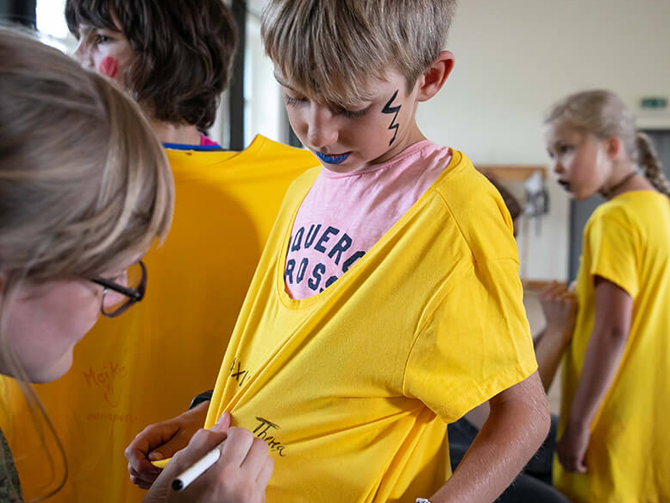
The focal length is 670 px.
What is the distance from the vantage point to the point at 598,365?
1930 millimetres

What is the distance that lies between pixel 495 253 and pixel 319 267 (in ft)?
0.72

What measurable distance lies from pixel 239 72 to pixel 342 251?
4.08 metres

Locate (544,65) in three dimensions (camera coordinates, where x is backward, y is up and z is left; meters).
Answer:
(-7.34, 2.02, -2.27)

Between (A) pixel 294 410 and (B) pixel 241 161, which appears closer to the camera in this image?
(A) pixel 294 410

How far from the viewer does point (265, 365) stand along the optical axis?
31.7 inches

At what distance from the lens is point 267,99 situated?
5.79 m

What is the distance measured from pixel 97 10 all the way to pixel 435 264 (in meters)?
0.83

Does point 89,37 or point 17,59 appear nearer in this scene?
point 17,59

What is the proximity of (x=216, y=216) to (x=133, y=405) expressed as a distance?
34 centimetres

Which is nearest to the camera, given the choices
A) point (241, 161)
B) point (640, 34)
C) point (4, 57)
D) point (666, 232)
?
point (4, 57)

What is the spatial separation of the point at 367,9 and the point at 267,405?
18.4 inches

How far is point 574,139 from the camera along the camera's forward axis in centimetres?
222

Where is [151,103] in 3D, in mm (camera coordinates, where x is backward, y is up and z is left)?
(-1228, 273, 340)

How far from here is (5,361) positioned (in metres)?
0.62

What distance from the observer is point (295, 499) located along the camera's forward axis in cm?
77

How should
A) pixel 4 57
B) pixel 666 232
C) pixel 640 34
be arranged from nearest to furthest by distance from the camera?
1. pixel 4 57
2. pixel 666 232
3. pixel 640 34

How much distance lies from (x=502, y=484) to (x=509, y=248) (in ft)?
0.87

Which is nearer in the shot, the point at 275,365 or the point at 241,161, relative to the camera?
the point at 275,365

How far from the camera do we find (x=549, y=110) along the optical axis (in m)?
2.40

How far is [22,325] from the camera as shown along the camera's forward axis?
0.62m

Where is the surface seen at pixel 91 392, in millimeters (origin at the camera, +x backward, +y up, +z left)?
(-1050, -225, 386)

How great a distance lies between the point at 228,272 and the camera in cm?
111
